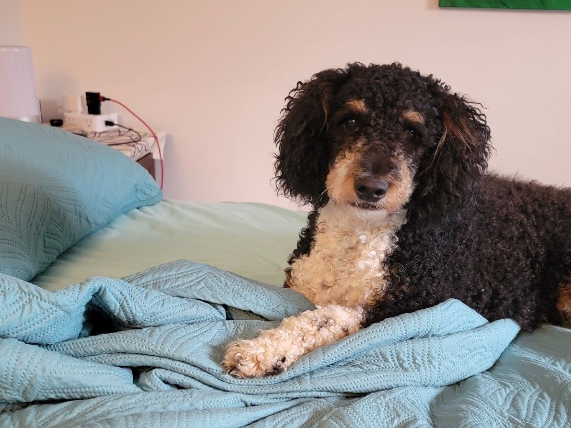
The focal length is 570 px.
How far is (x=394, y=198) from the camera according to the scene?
1229 millimetres

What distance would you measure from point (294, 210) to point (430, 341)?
1.33 meters

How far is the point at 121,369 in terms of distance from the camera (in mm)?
1061

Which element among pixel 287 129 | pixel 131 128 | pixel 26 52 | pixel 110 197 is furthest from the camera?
pixel 131 128

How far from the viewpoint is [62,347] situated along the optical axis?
1087 millimetres

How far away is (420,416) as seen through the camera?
39.4 inches

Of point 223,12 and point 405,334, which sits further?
point 223,12

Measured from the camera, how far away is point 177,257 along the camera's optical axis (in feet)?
5.71

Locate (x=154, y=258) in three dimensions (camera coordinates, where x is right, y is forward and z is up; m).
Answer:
(-0.39, 1.71, -0.13)

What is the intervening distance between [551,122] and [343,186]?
211 centimetres

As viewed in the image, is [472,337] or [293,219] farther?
[293,219]

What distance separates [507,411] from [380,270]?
437 millimetres

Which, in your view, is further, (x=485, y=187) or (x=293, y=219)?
(x=293, y=219)

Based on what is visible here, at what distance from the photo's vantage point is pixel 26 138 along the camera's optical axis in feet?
5.82

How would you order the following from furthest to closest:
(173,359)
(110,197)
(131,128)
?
(131,128) → (110,197) → (173,359)

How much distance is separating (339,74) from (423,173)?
31 cm

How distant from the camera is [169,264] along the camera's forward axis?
137cm

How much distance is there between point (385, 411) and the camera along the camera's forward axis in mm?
988

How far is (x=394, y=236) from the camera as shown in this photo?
1.36m

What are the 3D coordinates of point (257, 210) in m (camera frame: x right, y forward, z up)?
(-0.11, 2.26, 0.01)

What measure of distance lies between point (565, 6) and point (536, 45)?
200 millimetres

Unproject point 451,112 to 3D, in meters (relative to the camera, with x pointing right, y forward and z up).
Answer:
(0.38, 1.33, 0.23)

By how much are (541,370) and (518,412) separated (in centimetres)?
17
